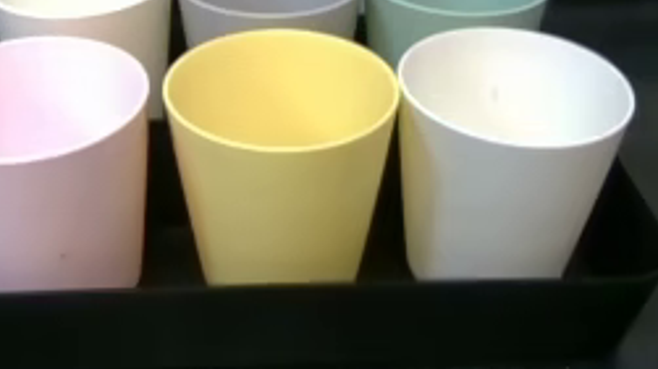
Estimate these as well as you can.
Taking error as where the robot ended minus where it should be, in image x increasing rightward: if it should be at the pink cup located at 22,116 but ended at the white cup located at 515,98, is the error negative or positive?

Positive

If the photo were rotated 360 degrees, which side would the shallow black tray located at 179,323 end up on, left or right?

Left

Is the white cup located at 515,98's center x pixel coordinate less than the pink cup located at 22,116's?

No

